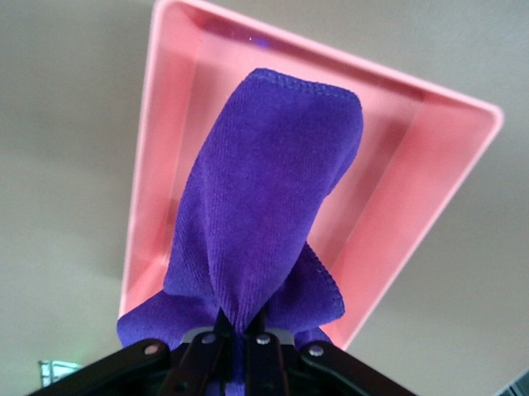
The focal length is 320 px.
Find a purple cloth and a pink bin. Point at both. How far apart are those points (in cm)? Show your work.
Purple cloth: at (282, 143), depth ≈ 13.3 cm
Pink bin: at (426, 134), depth ≈ 28.8 cm
Gap in the image plane ≈ 14.3 cm
Depth gap = 28.8 − 13.3 = 15.5 cm
Straight-line distance = √(gap in the image plane² + depth gap²) = √(14.3² + 15.5²) = 21.1 cm
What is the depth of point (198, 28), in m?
0.27
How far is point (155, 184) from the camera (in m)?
0.30
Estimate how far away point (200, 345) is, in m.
0.11
